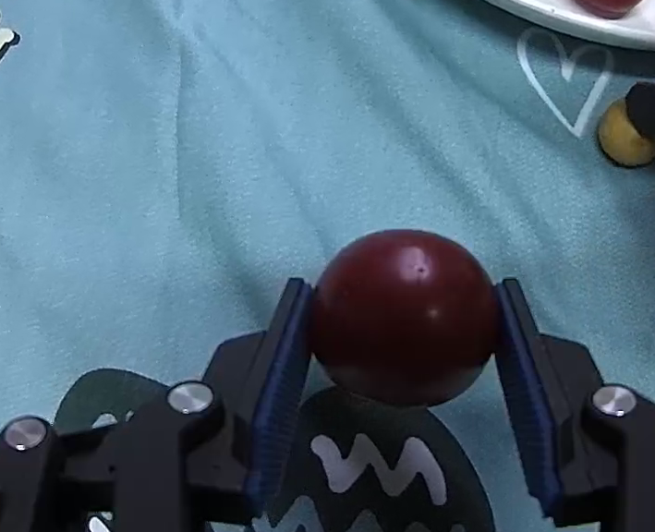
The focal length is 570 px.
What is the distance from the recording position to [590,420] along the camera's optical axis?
3.01 inches

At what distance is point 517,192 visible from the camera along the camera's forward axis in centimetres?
18.9

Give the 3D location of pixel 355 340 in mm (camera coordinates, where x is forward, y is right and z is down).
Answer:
(109, 5, 14)

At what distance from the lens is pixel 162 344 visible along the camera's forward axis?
0.180 metres

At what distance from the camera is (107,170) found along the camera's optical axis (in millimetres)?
197

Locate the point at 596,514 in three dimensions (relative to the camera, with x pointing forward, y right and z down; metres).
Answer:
(0.071, 0.037, 0.039)

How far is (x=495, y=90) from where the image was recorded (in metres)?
0.202

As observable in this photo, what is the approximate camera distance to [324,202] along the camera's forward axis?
191 mm

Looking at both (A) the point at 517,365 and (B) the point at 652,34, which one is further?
(B) the point at 652,34

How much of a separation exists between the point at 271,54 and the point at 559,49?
11.7 cm

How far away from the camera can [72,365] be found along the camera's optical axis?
0.588 ft

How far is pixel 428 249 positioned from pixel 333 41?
0.128 metres

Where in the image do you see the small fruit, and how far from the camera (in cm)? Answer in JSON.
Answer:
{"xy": [623, 135], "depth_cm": 17.8}

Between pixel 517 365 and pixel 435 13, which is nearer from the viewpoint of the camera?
pixel 517 365

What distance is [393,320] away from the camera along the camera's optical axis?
0.106m

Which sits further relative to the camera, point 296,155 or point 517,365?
point 296,155

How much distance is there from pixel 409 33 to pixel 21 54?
6.67 inches

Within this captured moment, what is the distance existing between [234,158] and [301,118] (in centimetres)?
2.8

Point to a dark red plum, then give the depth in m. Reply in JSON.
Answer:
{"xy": [406, 315], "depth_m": 0.106}
